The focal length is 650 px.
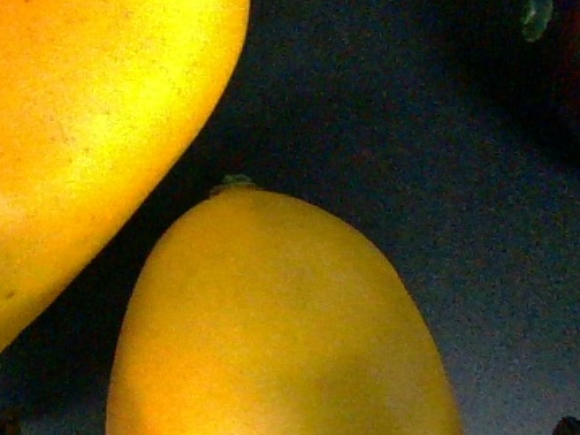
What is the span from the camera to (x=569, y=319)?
15.0 centimetres

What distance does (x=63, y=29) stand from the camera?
3.10 inches

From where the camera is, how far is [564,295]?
5.92 inches

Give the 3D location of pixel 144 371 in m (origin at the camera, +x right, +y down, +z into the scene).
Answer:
(-0.020, 0.021, 0.086)

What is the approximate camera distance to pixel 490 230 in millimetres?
148

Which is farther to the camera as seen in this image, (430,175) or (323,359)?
(430,175)

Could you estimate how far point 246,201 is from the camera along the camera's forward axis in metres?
0.100

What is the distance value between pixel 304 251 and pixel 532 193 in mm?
80

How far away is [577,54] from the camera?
0.118 metres

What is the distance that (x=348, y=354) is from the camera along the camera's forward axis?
0.279 feet

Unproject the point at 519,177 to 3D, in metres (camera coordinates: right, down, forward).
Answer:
(0.051, -0.009, 0.151)

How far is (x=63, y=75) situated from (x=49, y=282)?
2.8 cm

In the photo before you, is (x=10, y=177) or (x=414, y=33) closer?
(x=10, y=177)

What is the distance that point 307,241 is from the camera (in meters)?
0.094

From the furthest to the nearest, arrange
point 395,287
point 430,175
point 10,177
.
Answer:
point 430,175 > point 395,287 > point 10,177

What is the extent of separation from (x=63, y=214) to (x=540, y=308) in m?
0.111

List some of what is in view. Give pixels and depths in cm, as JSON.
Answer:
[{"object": "dark floor", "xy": [427, 220], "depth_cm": 14.5}]

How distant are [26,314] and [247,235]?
0.034 m
